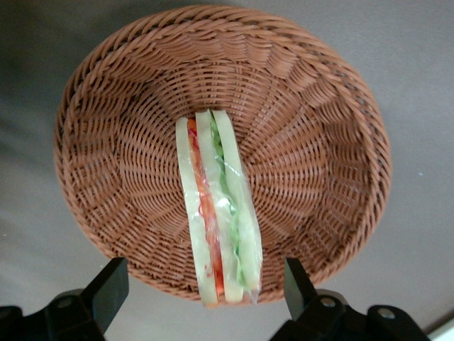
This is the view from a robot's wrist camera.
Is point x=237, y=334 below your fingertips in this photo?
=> Yes.
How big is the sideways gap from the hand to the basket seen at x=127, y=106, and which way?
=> With respect to the gripper tips, the lateral displacement of the basket seen at x=127, y=106 is 8.3 cm left.
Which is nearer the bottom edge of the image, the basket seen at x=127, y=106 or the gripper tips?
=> The gripper tips are nearer the bottom of the image than the basket seen at x=127, y=106.
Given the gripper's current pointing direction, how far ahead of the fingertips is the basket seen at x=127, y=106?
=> The basket seen at x=127, y=106 lies ahead of the gripper tips, along the gripper axis, by 11.4 cm.
